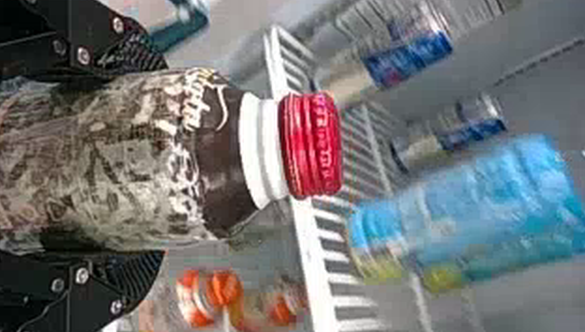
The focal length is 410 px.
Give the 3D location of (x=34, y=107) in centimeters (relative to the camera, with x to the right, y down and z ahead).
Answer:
(-9.2, -2.1, 14.7)

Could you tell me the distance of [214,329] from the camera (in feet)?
1.803

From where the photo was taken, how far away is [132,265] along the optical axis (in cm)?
14.3

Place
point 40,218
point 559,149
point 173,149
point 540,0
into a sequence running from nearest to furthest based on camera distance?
point 173,149 → point 40,218 → point 540,0 → point 559,149

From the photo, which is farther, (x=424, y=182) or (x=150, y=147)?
(x=424, y=182)

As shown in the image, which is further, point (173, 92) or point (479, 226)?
point (479, 226)

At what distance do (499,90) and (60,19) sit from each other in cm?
57.7

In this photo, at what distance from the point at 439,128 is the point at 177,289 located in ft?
1.092

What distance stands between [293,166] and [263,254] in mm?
573

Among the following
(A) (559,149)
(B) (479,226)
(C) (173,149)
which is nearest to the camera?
(C) (173,149)

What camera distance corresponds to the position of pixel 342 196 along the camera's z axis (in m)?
0.378

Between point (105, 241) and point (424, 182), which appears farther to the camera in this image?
point (424, 182)

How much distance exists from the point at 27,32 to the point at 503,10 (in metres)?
0.462

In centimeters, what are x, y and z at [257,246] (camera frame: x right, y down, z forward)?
(-5.7, 13.3, 67.7)

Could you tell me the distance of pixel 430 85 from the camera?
1.800 ft

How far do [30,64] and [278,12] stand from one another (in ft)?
1.052

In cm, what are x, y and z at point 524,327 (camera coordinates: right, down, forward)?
(28.4, 19.8, 49.0)

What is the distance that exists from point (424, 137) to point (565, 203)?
22.6 cm

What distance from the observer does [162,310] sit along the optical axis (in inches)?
16.87

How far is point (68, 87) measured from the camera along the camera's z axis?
0.147 meters

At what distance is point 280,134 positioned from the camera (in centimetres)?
12.8

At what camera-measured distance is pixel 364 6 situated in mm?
407

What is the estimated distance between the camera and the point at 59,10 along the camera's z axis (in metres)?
0.121
